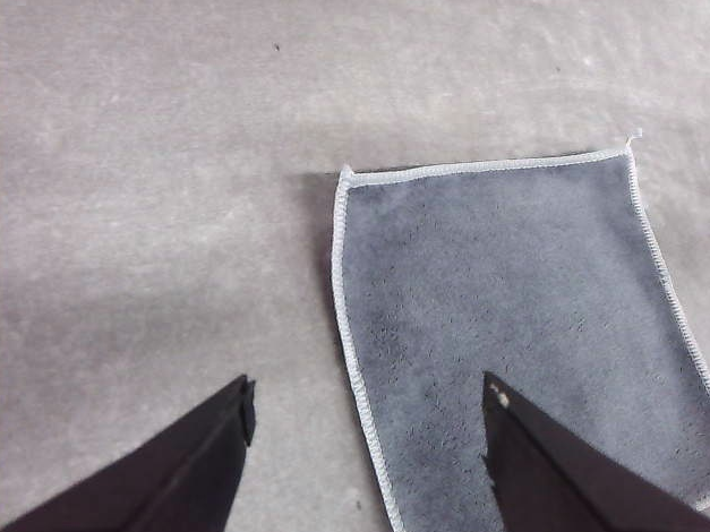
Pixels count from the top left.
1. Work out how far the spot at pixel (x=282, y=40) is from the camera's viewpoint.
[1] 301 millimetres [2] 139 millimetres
[1] 301 millimetres
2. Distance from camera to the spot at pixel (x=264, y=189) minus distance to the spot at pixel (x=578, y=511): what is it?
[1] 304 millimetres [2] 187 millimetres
[2] 187 millimetres
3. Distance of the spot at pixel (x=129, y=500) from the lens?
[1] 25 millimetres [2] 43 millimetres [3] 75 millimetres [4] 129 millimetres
[3] 75 millimetres
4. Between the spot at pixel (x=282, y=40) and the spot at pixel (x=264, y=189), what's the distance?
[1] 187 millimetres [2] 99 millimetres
[2] 99 millimetres
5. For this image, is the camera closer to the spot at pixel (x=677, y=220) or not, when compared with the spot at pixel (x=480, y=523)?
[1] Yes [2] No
[2] No
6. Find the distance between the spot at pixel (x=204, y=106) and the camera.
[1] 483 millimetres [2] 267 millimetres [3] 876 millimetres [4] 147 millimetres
[2] 267 millimetres
